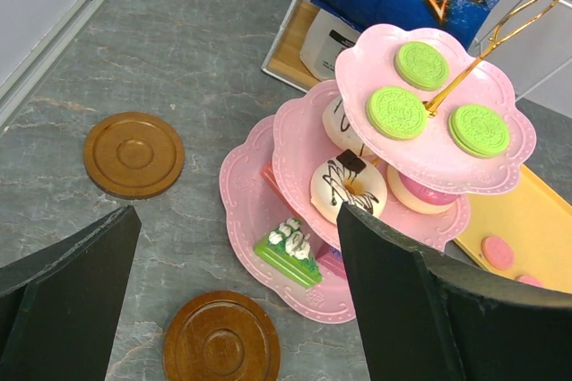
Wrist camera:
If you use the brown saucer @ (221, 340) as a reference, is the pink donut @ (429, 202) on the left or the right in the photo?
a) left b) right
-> b
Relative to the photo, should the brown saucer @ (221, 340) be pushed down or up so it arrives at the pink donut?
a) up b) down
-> a
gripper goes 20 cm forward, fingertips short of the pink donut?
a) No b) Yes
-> a
